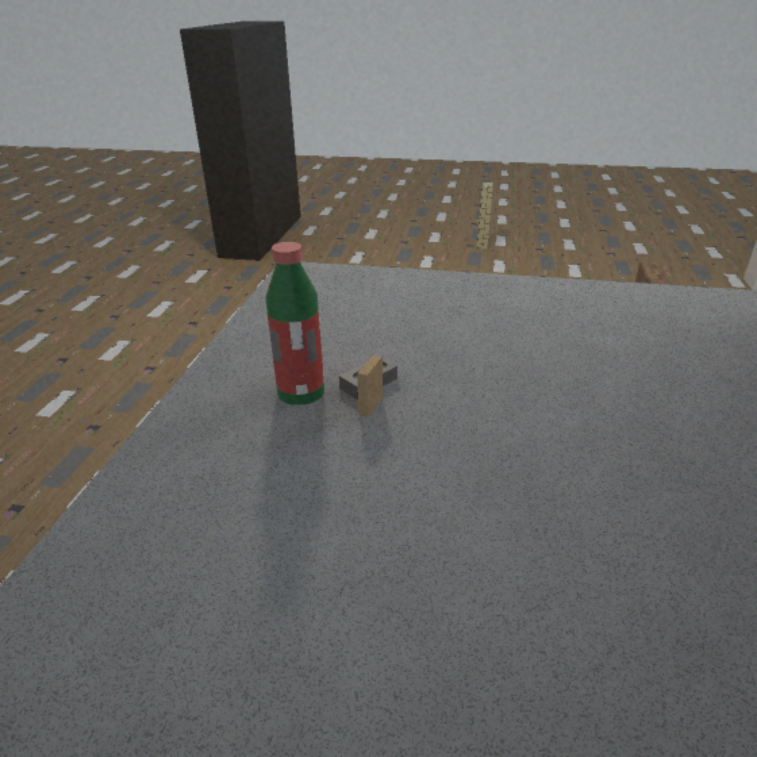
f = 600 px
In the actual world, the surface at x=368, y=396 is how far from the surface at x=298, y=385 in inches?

3.3

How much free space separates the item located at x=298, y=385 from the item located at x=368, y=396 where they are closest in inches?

2.2

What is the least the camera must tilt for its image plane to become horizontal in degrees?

57

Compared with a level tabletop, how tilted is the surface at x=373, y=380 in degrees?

90

